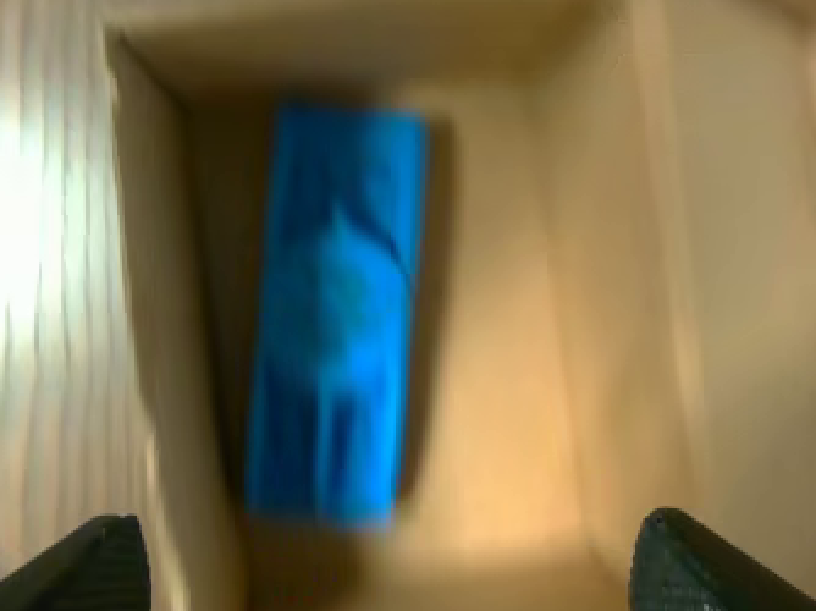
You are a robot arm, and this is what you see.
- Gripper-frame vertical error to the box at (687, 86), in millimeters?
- up 27 mm
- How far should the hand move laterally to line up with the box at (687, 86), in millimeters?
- right 86 mm
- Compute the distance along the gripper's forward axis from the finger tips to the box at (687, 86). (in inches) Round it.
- 6 in
